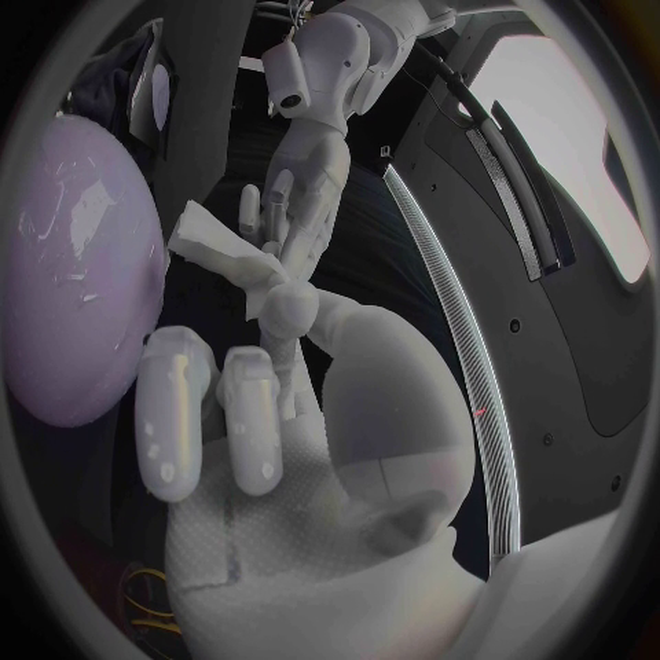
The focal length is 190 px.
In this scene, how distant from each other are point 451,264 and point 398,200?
1154mm

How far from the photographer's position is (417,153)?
198.7 centimetres

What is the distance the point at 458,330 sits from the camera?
132.0 centimetres

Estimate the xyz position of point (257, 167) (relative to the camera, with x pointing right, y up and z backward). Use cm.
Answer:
(-48.4, 94.5, -109.1)

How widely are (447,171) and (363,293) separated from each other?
182.8 cm

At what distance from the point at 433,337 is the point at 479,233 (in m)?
0.987

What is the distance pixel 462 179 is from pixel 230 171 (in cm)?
218.9

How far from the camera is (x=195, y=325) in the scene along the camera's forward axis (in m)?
0.575

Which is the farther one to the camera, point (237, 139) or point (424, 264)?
point (424, 264)

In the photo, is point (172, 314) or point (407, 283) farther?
point (407, 283)

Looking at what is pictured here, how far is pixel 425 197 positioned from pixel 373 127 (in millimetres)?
1305

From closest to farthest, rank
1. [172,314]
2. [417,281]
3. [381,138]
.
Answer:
1. [172,314]
2. [417,281]
3. [381,138]

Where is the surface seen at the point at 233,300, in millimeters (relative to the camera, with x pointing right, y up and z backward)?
(-364, 94, -679)

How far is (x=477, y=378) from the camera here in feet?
3.617

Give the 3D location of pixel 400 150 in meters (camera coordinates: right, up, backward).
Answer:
(1.232, 2.323, -2.304)

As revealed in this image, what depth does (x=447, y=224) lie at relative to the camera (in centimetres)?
160.0

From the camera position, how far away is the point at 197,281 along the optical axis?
63.7cm

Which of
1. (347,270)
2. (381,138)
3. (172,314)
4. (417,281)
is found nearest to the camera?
(172,314)

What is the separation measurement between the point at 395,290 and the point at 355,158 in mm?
2234

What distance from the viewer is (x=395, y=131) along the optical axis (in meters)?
2.184

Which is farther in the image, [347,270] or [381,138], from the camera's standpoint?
[381,138]

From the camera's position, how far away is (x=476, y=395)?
107.0 centimetres

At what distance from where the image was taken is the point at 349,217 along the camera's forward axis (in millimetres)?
1411
